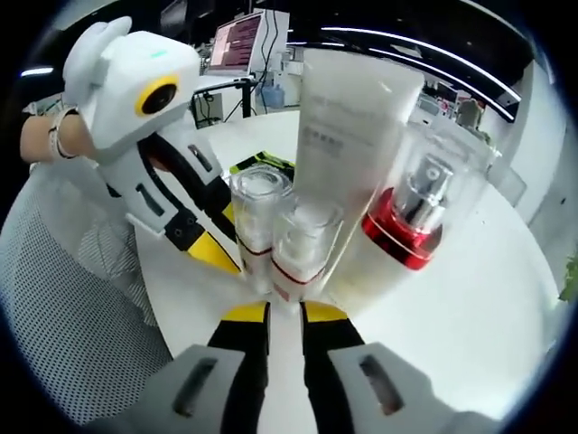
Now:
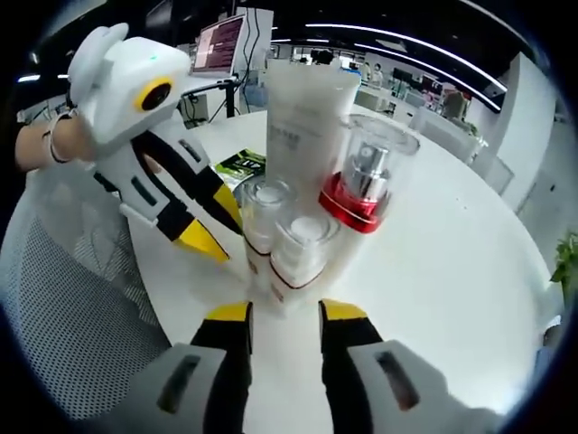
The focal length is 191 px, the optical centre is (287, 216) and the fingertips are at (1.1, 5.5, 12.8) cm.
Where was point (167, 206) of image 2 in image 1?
[176, 217]
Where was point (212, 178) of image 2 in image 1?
[222, 191]
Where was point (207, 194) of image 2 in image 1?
[216, 208]
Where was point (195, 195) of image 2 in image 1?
[204, 207]
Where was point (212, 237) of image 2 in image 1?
[223, 250]
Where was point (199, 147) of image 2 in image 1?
[210, 155]
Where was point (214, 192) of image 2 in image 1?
[224, 206]
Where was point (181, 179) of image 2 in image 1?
[190, 188]
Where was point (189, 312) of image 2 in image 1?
[193, 319]
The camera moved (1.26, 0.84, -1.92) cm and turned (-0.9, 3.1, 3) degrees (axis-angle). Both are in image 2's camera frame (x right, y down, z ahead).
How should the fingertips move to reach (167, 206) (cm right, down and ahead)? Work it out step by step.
Match in image 1: (176, 217)
Lens distortion: too large to triangulate
Depth ≈ 11.6 cm
Right of the camera ≈ -8.5 cm
Down from the camera ≈ -0.7 cm
From the fingertips = (right, down, depth) − fingertips = (-8.5, -0.7, 11.6) − (1.1, 5.5, 12.8) = (-9.6, -6.2, -1.2) cm
Would closing now pinch that exact spot? no
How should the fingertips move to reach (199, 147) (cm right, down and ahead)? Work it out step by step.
Match in image 1: (210, 155)
Lens distortion: too large to triangulate
Depth ≈ 14.4 cm
Right of the camera ≈ -7.6 cm
Down from the camera ≈ -5.9 cm
From the fingertips = (right, down, depth) − fingertips = (-7.6, -5.9, 14.4) − (1.1, 5.5, 12.8) = (-8.7, -11.4, 1.6) cm
Would closing now pinch that exact spot? no
